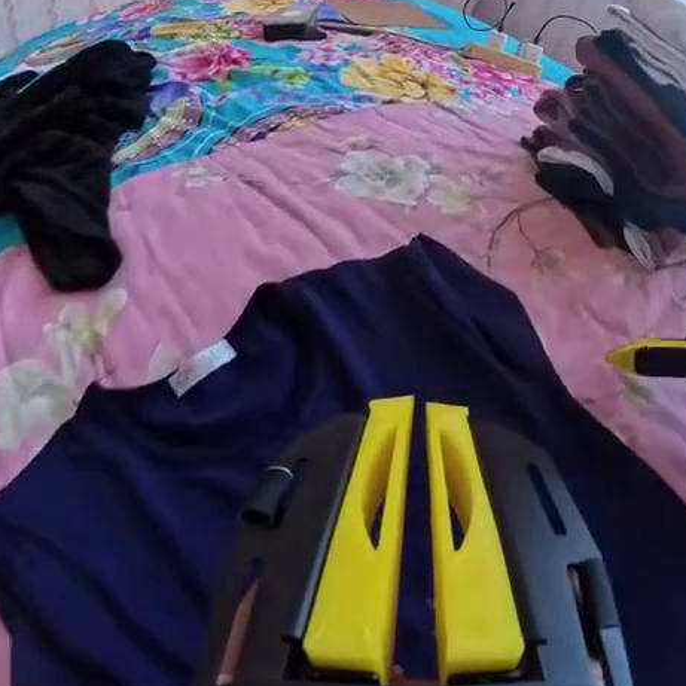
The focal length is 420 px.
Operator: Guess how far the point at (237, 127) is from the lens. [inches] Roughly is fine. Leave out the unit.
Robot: 24
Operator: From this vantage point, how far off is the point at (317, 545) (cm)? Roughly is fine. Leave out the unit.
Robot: 7
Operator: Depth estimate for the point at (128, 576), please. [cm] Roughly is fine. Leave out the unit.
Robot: 26
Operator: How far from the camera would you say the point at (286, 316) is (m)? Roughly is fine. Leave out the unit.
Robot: 0.39
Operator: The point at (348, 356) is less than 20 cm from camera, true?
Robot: nope
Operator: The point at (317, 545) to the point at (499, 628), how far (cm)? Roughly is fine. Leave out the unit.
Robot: 4
